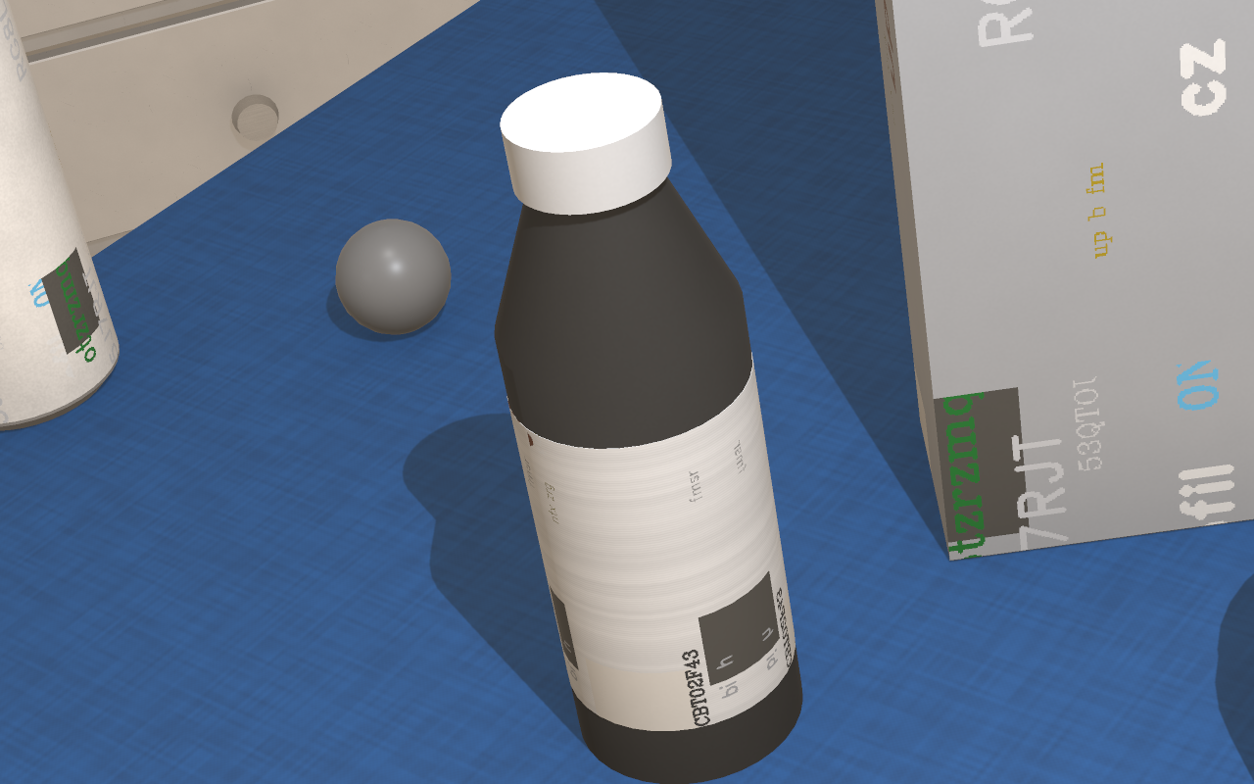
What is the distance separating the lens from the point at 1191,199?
50.9 centimetres

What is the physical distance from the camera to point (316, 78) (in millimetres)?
1478

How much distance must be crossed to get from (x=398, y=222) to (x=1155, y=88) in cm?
24.0

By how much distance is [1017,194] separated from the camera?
50.7 cm

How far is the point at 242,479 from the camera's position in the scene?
0.632 metres

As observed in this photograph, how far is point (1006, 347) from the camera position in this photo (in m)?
0.528

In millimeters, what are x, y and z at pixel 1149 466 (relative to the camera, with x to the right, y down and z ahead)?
(115, 17, 547)

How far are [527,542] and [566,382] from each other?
137mm

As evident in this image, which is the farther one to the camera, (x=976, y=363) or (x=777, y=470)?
(x=777, y=470)

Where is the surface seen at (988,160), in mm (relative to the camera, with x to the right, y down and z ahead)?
(73, -47, 503)

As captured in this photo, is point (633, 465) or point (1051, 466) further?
point (1051, 466)

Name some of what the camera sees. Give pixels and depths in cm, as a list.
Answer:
- ball (393, 276): 65.7 cm

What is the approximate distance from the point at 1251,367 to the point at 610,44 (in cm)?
32.5

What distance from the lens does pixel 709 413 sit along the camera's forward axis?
469 millimetres

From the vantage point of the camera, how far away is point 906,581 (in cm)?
55.7

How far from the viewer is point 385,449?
63.3cm

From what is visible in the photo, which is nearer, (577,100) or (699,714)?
(577,100)

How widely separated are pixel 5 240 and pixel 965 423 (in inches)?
10.11
